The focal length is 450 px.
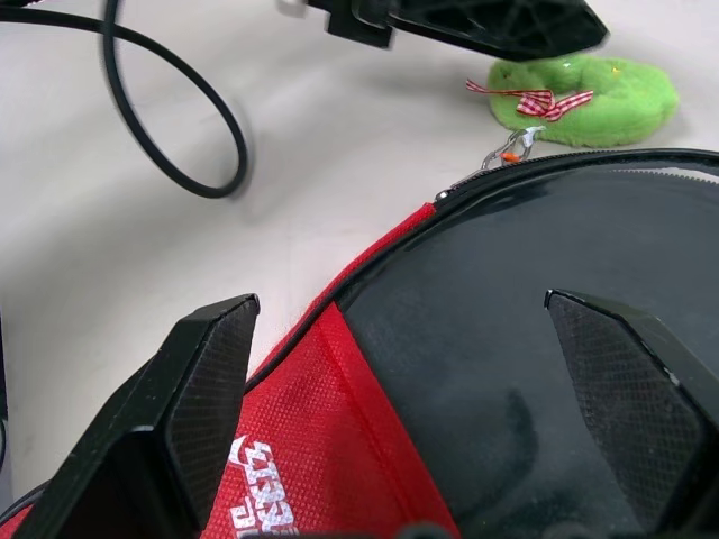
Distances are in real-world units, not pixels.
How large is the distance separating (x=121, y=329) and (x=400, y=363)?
0.403 ft

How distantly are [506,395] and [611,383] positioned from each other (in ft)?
0.21

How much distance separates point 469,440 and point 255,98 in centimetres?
22.6

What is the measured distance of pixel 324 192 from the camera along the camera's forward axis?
0.22m

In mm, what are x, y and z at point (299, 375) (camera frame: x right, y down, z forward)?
(-17, 34, 142)

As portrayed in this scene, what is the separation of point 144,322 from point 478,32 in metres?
0.20

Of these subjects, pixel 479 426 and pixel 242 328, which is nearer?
pixel 242 328

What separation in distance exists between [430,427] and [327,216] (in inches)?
4.46

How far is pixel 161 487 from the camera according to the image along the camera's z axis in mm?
62

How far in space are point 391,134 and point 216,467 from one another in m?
0.20

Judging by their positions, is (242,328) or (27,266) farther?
(27,266)

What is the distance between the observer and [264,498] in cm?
12.1

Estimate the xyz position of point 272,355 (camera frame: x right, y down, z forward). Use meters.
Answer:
(-0.028, 0.030, 0.153)

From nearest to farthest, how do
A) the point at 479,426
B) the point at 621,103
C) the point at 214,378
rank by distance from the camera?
1. the point at 214,378
2. the point at 479,426
3. the point at 621,103

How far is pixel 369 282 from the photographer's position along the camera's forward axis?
0.17m

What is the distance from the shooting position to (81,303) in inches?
7.80

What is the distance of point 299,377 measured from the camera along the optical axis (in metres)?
0.14

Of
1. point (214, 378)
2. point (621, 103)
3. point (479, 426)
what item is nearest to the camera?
point (214, 378)

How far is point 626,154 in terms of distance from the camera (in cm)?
19.3

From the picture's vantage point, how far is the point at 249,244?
8.23 inches

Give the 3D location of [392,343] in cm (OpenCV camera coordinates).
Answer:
(1.3, 2.5, 15.0)

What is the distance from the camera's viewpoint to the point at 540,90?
218 millimetres

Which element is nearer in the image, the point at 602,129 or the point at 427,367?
the point at 427,367
